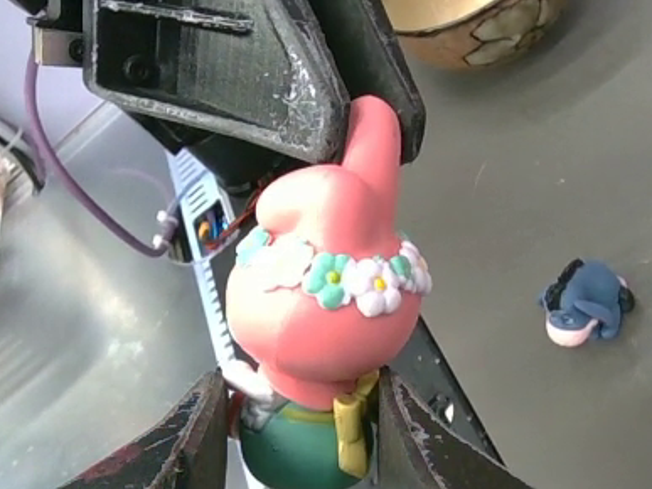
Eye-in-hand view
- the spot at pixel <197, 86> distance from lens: 167 mm
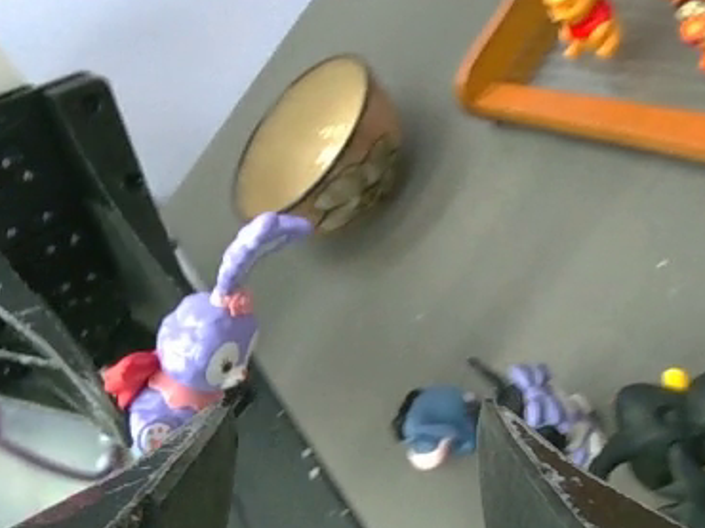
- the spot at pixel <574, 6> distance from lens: 379 mm
